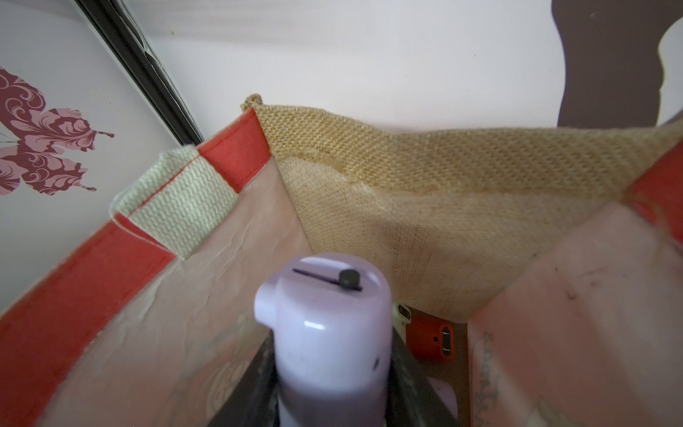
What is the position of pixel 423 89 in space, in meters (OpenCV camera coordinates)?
(0.088, -0.105, 0.232)

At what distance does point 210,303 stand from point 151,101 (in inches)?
17.43

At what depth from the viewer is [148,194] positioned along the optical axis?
0.340ft

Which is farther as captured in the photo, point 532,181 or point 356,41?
point 356,41

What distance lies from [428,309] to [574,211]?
146mm

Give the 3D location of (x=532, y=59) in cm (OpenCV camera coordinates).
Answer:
(15.2, -10.3, 18.1)

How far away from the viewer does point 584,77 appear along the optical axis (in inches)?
6.83

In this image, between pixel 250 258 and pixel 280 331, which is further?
pixel 250 258

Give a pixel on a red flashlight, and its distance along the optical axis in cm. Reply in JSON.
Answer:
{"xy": [430, 338], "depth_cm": 22.0}

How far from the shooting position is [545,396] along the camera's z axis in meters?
0.145

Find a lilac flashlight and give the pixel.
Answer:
[329, 332]

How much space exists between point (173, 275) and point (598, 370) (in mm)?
212

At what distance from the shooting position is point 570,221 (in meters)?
0.113

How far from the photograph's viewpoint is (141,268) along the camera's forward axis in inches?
4.21

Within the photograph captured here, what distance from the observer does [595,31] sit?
0.157 m

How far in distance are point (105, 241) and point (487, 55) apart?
0.268 metres

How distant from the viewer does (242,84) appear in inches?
13.70

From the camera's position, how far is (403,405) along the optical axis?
68 mm

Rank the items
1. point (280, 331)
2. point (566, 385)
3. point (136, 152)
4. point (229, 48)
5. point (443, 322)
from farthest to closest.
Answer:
point (136, 152)
point (229, 48)
point (443, 322)
point (566, 385)
point (280, 331)
